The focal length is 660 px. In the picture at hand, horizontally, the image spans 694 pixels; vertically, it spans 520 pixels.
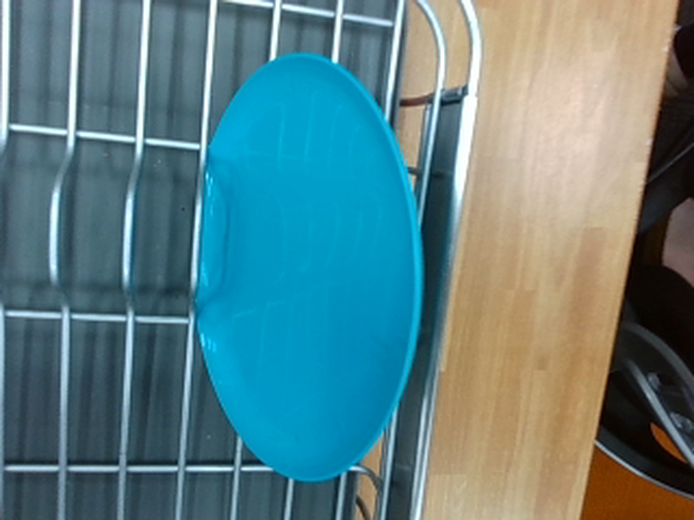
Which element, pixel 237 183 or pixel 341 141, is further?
pixel 237 183

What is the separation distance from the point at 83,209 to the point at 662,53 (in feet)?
1.174

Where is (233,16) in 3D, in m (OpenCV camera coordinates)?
(-0.064, -0.125, 0.342)

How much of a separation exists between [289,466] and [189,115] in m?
0.185

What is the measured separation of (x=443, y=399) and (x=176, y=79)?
258 mm

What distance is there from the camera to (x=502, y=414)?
451 mm

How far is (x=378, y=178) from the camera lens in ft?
0.788

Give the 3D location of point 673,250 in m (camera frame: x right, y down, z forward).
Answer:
(0.313, -0.009, 0.665)

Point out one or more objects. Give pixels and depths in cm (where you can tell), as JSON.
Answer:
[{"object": "rack wires", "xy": [66, 315]}, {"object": "plate", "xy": [309, 261], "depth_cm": 28.1}, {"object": "wooden table", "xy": [554, 239], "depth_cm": 43.2}]

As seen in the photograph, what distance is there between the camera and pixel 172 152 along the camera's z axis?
349 millimetres

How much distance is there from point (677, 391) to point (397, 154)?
19.85 inches

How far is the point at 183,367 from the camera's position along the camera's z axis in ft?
1.210

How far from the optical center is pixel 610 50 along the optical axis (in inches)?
16.29

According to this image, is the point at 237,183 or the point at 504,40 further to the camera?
the point at 504,40

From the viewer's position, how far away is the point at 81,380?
14.13 inches

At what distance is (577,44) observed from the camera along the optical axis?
0.409m

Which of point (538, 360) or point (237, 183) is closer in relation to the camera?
point (237, 183)

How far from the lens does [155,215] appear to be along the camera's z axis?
1.158 ft
